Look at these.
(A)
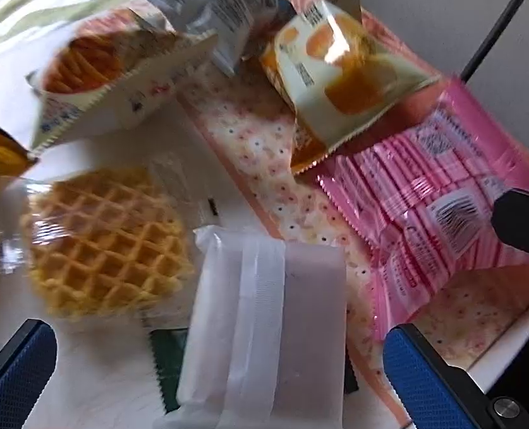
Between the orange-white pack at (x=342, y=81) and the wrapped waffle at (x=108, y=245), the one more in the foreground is the wrapped waffle.
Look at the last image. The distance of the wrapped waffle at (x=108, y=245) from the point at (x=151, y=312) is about 4.0 centimeters.
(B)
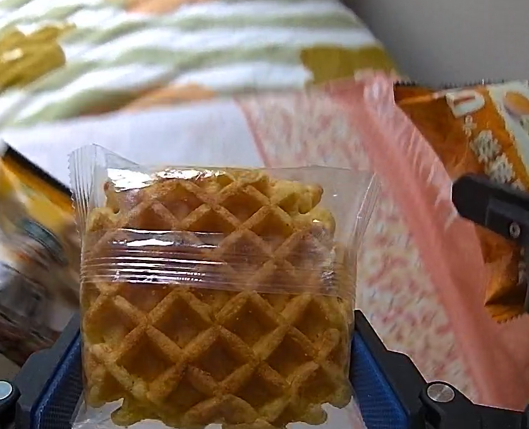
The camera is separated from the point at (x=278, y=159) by 34.1 centimeters.
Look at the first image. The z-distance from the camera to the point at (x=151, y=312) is 18.3 centimeters.
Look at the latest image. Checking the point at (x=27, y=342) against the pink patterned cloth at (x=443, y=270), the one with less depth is the point at (x=27, y=342).
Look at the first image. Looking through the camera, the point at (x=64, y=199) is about 18.8 centimeters away.
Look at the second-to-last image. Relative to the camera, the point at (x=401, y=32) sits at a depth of 73.4 centimeters.
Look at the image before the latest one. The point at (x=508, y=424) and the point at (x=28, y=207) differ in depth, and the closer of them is the point at (x=508, y=424).
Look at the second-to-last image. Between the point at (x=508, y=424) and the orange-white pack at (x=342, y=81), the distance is 19.6 centimeters.
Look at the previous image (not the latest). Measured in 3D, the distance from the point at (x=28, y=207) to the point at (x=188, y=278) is 10.5 centimeters.
